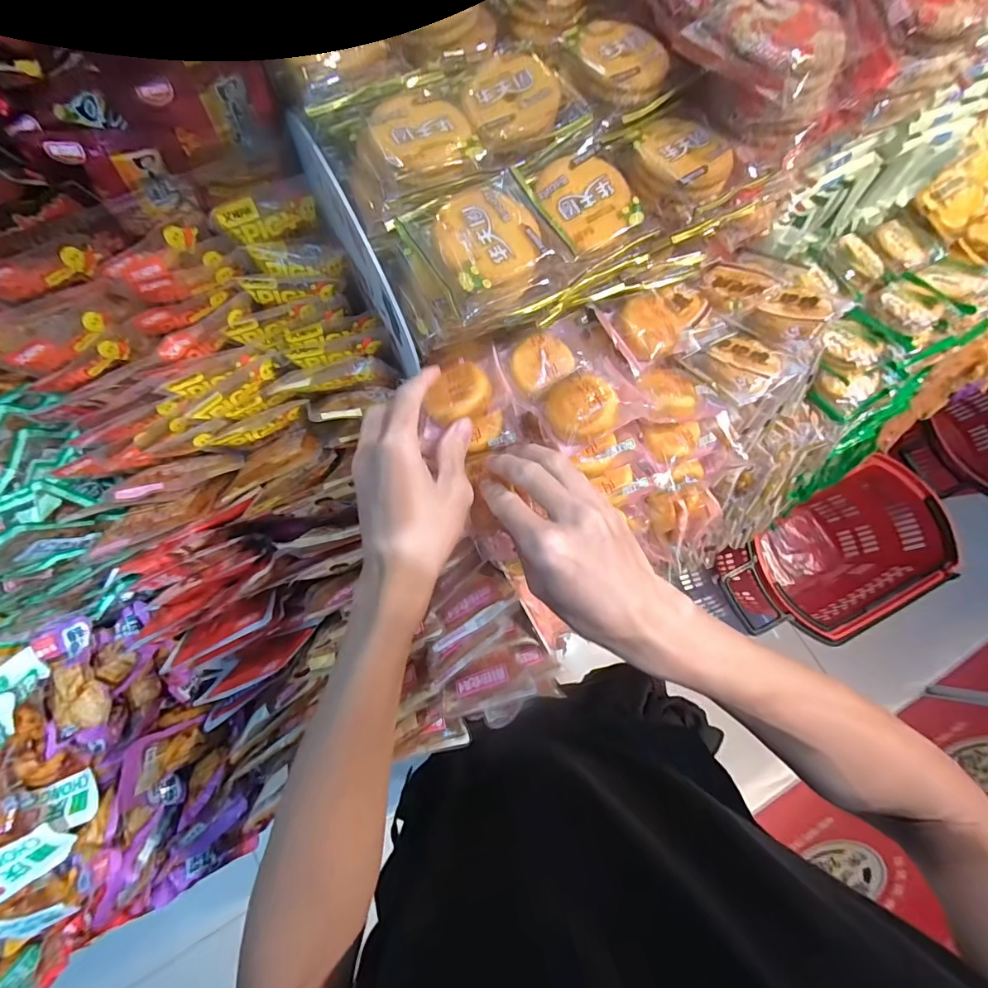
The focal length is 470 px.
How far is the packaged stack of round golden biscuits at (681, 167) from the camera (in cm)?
32.7
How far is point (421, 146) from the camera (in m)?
0.296
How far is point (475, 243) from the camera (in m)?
0.279
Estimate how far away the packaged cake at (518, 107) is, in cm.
31.9
